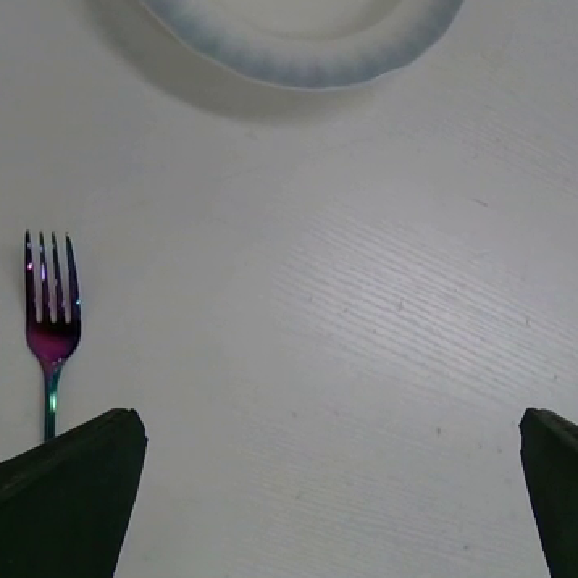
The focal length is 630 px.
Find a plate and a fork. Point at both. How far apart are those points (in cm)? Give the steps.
Plate: pixel (294, 21), depth ≈ 37.3 cm
Fork: pixel (54, 307), depth ≈ 32.4 cm
Difference in the image plane ≈ 21.1 cm
Depth difference = 37.3 - 32.4 = 4.9 cm
Total distance = √(difference in the image plane² + depth difference²) = √(21.1² + 4.9²) = 21.7 cm
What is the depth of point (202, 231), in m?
0.353
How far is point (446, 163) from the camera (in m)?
0.397
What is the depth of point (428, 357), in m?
0.388
